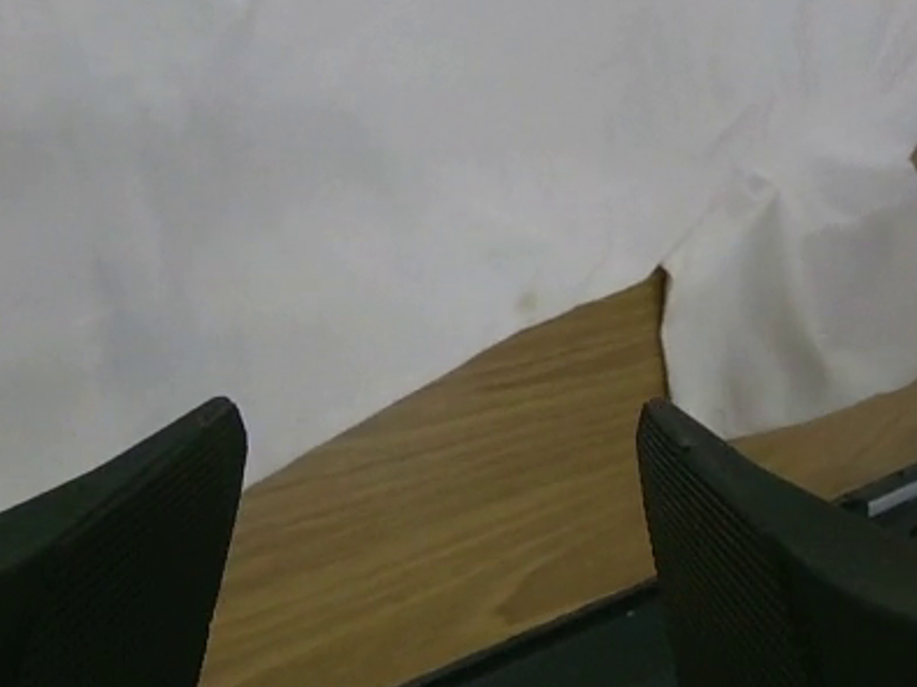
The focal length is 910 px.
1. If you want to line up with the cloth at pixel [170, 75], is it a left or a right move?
left
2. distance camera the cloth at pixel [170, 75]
24.3 cm
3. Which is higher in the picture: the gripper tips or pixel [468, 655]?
the gripper tips
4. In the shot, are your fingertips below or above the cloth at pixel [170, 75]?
below
